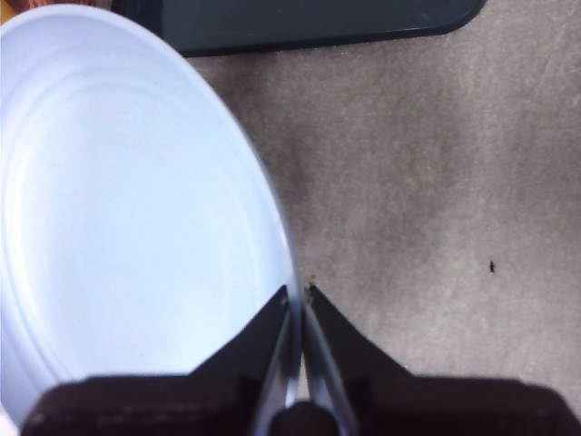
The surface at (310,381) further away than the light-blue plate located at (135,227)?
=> No.
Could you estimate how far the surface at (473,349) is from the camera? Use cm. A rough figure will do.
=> 21 centimeters.
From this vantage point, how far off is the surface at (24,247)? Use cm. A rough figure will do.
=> 20 centimeters.
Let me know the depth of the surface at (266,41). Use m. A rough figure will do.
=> 0.26 meters.
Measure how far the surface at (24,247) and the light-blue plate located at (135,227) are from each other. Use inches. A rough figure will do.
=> 3 inches.
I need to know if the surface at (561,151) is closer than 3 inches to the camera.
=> No.
